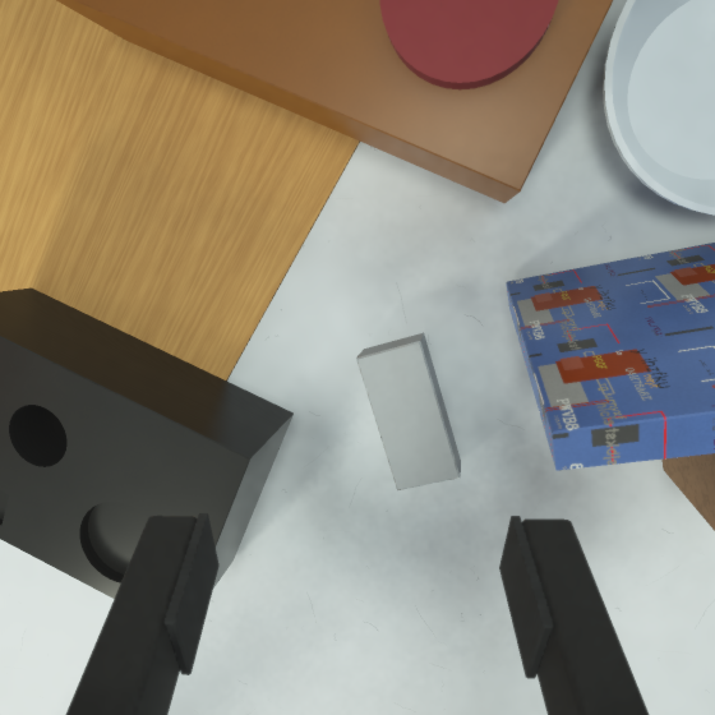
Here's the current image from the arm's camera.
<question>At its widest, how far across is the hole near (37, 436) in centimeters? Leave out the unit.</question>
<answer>3.0</answer>
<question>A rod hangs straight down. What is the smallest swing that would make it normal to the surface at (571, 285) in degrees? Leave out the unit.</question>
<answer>72</answer>
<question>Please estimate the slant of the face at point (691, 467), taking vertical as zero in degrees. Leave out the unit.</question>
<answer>0</answer>
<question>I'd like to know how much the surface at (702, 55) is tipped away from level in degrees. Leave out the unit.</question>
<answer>0</answer>
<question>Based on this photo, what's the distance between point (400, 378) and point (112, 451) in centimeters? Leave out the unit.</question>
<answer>13.1</answer>
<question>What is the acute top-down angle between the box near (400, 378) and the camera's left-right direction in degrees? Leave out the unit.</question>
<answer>73</answer>
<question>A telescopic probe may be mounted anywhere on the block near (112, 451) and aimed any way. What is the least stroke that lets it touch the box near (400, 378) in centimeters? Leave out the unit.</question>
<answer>4.6</answer>
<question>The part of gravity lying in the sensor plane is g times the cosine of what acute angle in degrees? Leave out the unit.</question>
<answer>73</answer>
